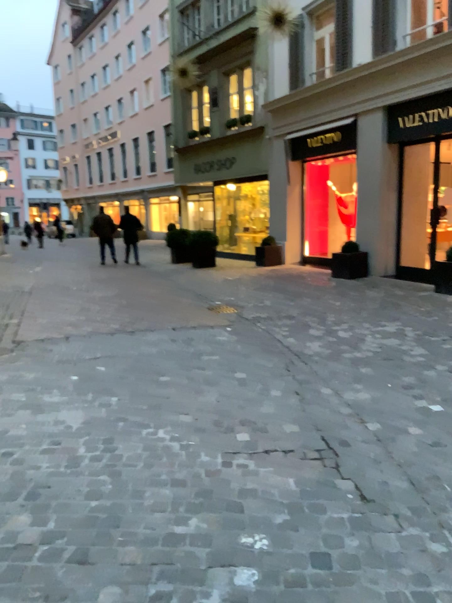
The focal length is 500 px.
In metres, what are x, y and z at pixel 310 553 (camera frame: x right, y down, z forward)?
(0.34, 1.01, 1.97)

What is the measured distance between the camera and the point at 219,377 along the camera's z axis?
4.09 meters

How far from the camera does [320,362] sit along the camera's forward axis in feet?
14.6

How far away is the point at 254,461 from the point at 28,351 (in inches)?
121

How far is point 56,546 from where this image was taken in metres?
2.02

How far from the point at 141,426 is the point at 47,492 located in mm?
806

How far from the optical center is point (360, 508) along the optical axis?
7.43 ft

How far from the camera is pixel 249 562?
6.28ft

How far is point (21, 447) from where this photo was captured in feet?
9.43

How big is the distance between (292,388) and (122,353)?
1759mm

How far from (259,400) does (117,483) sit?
136cm

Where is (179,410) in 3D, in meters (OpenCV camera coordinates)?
(-0.31, 0.78, 3.40)

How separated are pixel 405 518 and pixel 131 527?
3.89 feet

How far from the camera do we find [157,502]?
2311 millimetres

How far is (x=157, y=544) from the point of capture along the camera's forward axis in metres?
2.02

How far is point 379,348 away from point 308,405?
162 cm

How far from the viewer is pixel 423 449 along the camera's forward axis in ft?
9.19

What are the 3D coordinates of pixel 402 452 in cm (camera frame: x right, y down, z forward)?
(98, 87, 278)
